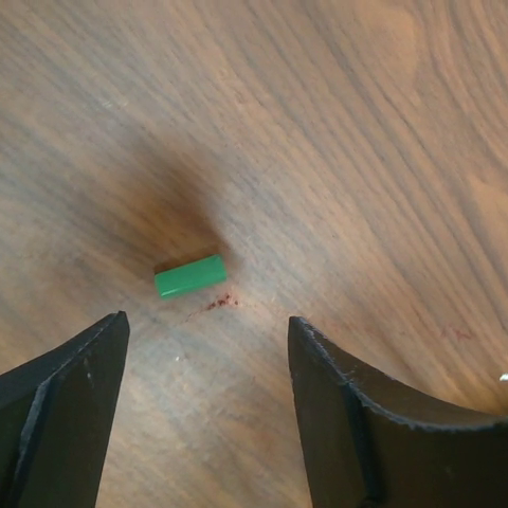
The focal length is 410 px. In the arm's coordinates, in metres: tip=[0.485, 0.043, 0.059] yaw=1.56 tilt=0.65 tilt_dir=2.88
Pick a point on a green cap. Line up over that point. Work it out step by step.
Green cap: pixel (191, 277)
Going straight down, the gripper lands at: (193, 294)
Error right in the picture ~ -0.001 m
Error up in the picture ~ 0.008 m
Picture right, in the arm's axes = (cos(yaw), sin(yaw)) = (cos(1.56), sin(1.56)) = (0.011, 1.000)
Picture up, in the arm's axes = (-sin(yaw), cos(yaw)) = (-1.000, 0.011)
Move = error right * picture right + error up * picture up = -0.001 * (0.011, 1.000) + 0.008 * (-1.000, 0.011) = (-0.008, -0.001) m
Target = tip + move = (0.485, 0.043) + (-0.008, -0.001) = (0.477, 0.042) m
Length of the move = sqrt((-0.008)**2 + (-0.001)**2) = 0.008 m
Lined up before moving (within 0.02 m)? 0.008 < 0.02, so yes
